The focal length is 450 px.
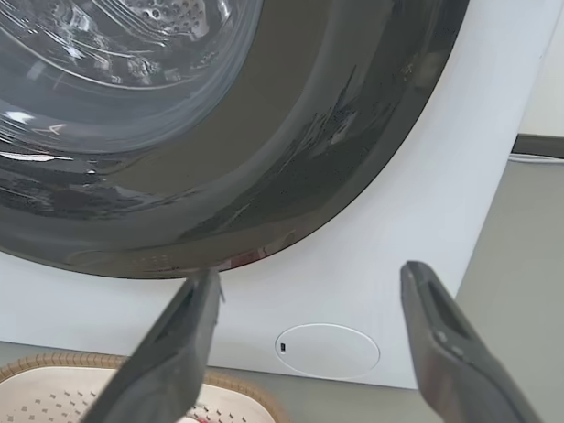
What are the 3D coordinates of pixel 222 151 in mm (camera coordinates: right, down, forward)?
(-39, -40, 306)

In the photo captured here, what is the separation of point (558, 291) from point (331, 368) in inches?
14.37

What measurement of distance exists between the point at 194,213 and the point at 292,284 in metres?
0.123

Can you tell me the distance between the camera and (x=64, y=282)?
454mm

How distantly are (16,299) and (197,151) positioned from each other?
30.3cm

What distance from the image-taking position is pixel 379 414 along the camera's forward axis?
1.667ft

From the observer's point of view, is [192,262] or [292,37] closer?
[292,37]

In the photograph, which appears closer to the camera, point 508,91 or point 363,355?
point 508,91

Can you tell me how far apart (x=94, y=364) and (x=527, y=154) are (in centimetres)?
83.4

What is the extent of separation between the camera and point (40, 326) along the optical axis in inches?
19.83

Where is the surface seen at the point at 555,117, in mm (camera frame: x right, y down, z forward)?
(499, -172, 805)

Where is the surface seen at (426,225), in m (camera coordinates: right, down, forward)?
(0.110, 0.011, 0.339)

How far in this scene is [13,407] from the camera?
429mm

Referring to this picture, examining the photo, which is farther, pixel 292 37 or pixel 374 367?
pixel 374 367

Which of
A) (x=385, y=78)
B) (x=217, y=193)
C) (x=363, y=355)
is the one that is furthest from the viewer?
(x=363, y=355)

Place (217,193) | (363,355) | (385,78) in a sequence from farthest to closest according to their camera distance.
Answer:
1. (363,355)
2. (217,193)
3. (385,78)

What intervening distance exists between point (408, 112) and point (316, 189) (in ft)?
0.256

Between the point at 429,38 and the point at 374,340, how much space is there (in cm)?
31.9

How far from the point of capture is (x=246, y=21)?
25.5 centimetres

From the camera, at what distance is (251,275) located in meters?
0.415

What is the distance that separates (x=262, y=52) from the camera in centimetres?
25.9

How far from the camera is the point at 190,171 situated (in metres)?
0.322

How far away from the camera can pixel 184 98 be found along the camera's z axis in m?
0.311
